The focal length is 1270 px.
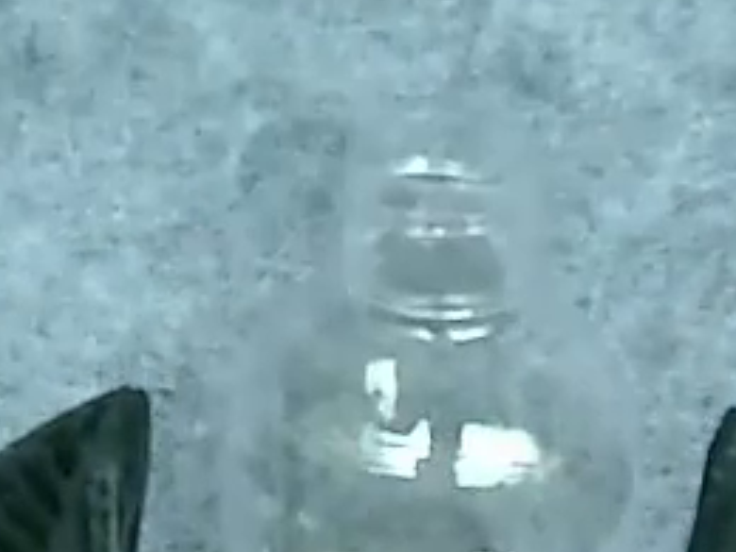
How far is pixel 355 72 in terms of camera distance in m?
0.130

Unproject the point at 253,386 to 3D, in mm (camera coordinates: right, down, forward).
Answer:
(-13, 13, 146)

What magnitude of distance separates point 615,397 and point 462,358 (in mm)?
20

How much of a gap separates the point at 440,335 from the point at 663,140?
1.23 inches

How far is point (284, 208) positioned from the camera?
137mm

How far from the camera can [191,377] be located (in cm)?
14.7

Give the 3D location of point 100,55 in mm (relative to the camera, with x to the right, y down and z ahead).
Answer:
(-27, -23, 128)

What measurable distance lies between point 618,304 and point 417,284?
0.073ft

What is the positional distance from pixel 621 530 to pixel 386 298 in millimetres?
39

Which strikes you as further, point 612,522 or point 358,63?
point 612,522

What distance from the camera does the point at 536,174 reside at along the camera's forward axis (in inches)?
5.36

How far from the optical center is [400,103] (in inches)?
5.19

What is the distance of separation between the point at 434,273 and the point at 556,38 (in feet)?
0.095

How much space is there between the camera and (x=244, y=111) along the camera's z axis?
0.432ft

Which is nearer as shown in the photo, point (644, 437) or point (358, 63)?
point (358, 63)

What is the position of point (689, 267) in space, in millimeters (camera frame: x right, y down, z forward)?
(35, -1, 142)

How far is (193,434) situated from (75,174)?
3.5cm

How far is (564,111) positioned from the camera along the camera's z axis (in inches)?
5.24

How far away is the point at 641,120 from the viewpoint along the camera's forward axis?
0.134m

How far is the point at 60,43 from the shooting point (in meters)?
0.127
